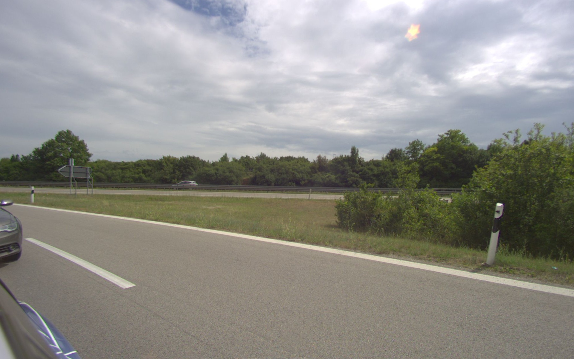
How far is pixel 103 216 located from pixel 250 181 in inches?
1889

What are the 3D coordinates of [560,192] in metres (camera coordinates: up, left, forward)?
(-0.39, -8.23, 8.81)

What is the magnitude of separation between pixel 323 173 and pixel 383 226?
157 ft

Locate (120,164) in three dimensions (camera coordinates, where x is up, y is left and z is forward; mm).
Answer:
(3050, 36623, 67594)

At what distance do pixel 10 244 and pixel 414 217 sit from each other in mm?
13225

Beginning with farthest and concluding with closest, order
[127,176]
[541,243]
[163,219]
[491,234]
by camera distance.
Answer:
[127,176] → [163,219] → [491,234] → [541,243]

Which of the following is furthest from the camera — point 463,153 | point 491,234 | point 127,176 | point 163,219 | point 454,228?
point 127,176

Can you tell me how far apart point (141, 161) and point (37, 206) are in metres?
52.9

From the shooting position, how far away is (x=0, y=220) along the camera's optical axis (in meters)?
5.12

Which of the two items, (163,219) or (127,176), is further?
(127,176)

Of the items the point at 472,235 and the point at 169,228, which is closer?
the point at 169,228

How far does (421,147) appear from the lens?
59.4 meters

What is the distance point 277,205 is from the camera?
25.2m

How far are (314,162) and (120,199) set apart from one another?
42102mm

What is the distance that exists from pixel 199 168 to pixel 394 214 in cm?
5833

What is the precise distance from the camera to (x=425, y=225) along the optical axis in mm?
13213

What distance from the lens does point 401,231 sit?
13200 millimetres

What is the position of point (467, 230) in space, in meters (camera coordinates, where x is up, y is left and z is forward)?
(-1.83, -6.71, 10.80)

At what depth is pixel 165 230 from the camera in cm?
919

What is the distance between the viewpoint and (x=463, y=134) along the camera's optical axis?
57934 millimetres

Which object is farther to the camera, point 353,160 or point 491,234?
point 353,160

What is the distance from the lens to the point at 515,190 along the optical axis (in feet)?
31.4

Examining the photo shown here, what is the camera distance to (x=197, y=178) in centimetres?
6087
